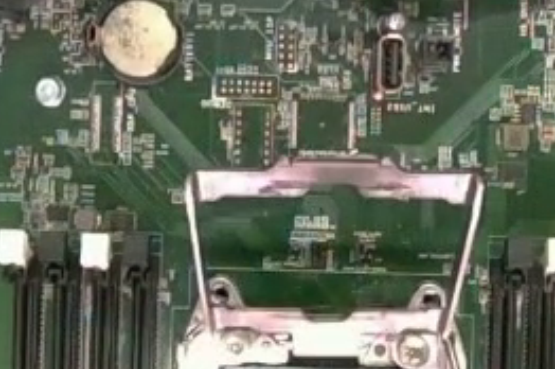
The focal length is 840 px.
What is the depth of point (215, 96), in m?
0.224
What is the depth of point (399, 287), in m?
0.225
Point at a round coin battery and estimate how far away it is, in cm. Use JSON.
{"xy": [140, 37], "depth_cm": 21.8}
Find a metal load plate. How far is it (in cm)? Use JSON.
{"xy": [329, 253], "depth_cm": 22.4}
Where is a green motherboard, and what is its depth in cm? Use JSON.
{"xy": [276, 81], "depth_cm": 22.4}
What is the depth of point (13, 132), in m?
0.223
